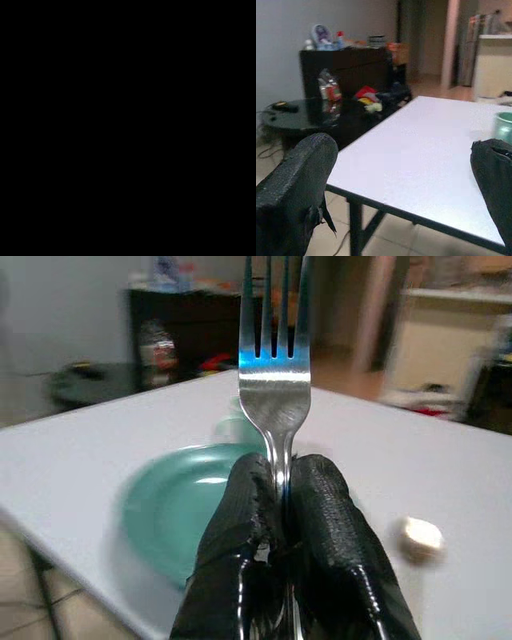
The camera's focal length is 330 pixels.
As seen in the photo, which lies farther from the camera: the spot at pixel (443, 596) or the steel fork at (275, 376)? The spot at pixel (443, 596)
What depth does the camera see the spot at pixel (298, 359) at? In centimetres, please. About 11.7 cm
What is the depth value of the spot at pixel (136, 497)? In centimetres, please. About 30.9 cm
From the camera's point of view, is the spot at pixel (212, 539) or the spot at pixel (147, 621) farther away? The spot at pixel (147, 621)
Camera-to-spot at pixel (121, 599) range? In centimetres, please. About 23.9 cm
